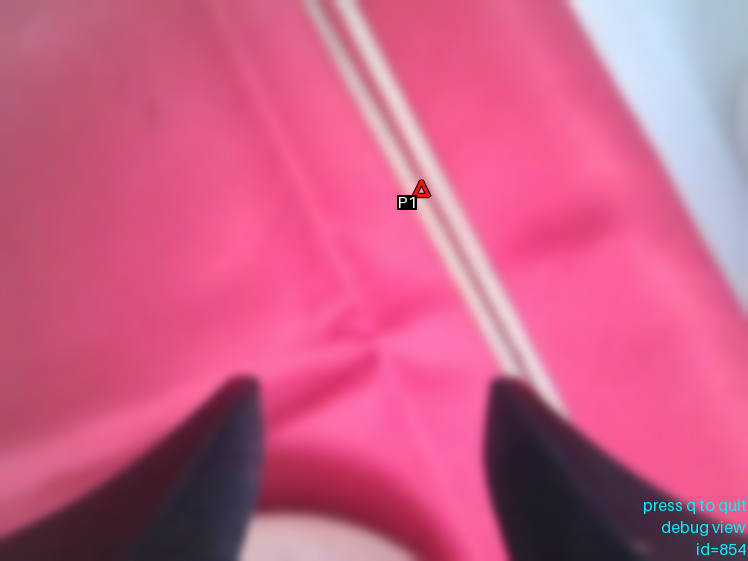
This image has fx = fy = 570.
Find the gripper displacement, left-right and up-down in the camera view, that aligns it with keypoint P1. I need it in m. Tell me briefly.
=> 0.018 m to the right and 0.023 m up, roughly.
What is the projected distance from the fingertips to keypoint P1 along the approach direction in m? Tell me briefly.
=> Estimated 0.108 m.
